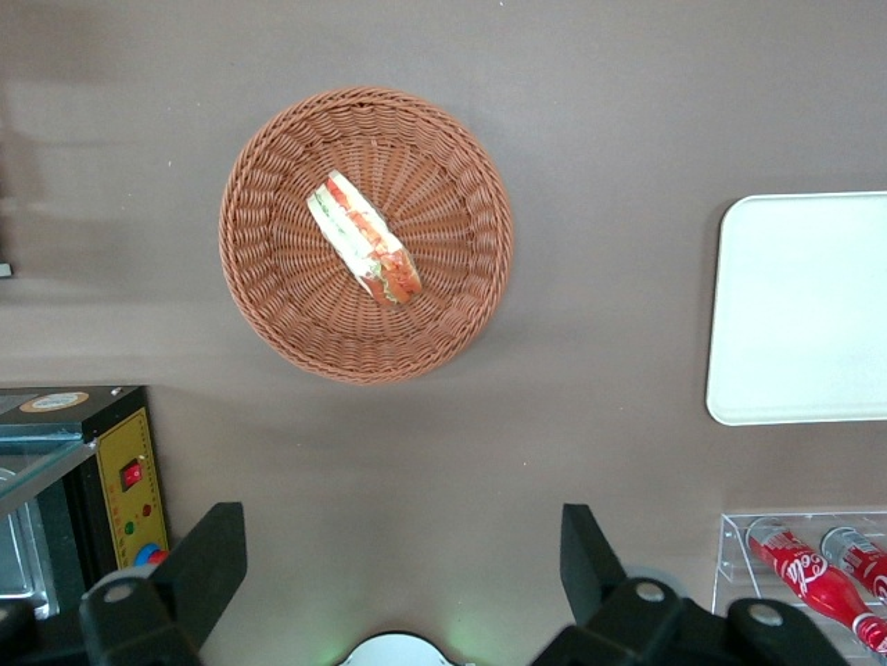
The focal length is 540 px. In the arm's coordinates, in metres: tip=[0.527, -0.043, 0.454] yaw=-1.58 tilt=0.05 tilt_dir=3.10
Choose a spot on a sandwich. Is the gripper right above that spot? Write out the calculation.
Sandwich: at (363, 257)
Where the gripper would land: (434, 303)
Offset right in the image ≈ -0.068 m
Offset up in the image ≈ 0.055 m
Image right, in the arm's axes = (cos(yaw), sin(yaw)) = (cos(-1.58), sin(-1.58)) = (-0.009, -1.000)
Image up, in the arm's axes = (-sin(yaw), cos(yaw)) = (1.000, -0.009)
Move = offset right × image right + offset up × image up = -0.068 × (-0.009, -1.000) + 0.055 × (1.000, -0.009) = (0.056, 0.068) m
Goal = tip + move = (0.527, -0.043) + (0.056, 0.068) = (0.583, 0.025) m
Length of the move = √(0.056² + 0.068²) = 0.088 m
Lined up (within 0.02 m)? 0.088 ≥ 0.02, so no
